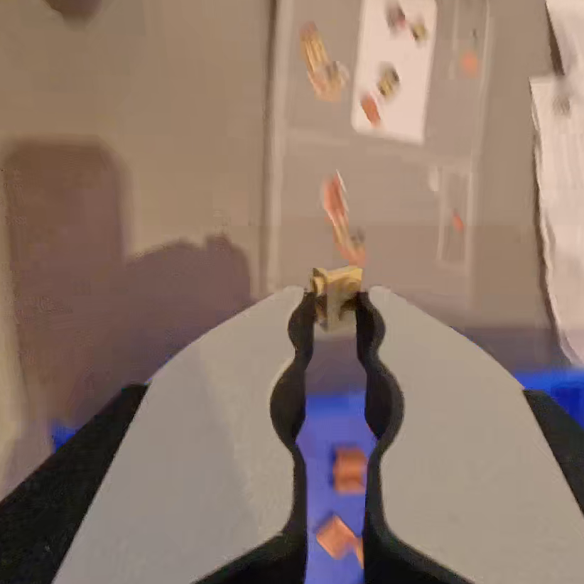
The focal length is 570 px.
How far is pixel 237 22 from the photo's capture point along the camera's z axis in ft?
0.984

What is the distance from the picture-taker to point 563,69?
1.162 feet

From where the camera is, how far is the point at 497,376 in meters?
0.095

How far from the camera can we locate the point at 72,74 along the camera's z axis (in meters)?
0.278

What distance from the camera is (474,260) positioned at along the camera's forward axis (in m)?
0.332

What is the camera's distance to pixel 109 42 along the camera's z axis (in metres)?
0.283

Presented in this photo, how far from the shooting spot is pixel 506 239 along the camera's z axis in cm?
33.8

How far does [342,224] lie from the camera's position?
30.9 centimetres
